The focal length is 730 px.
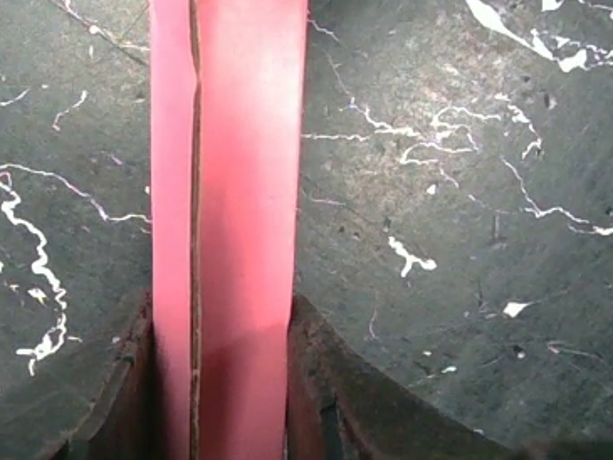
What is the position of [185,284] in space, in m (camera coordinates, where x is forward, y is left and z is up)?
(0.118, 0.020, -0.009)

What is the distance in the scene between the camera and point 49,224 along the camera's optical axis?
19.4 cm

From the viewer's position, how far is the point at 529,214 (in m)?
0.211

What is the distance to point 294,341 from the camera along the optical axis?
117mm

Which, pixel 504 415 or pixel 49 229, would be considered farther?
pixel 504 415

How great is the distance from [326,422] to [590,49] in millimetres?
158

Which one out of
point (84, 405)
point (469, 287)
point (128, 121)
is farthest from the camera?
point (469, 287)

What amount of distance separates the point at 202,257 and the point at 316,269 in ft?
0.297

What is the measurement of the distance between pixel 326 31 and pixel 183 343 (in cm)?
10.7

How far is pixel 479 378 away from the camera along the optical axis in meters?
0.218

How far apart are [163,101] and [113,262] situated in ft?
0.305

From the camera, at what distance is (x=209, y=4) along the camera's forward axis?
111 millimetres

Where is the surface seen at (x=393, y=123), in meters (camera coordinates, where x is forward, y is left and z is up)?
(0.201, -0.023, 0.029)

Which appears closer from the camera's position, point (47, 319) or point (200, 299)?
point (200, 299)

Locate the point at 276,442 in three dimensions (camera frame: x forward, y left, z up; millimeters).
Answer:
(128, 6, -37)

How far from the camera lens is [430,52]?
198mm

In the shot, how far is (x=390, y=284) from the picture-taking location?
210 mm

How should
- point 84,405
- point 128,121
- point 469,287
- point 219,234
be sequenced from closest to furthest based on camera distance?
point 84,405 → point 219,234 → point 128,121 → point 469,287

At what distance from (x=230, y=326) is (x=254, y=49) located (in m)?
0.046

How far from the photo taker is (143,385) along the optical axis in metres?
0.106

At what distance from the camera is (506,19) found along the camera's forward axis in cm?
19.9

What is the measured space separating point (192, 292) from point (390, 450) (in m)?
0.054

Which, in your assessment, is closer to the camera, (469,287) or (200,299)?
(200,299)
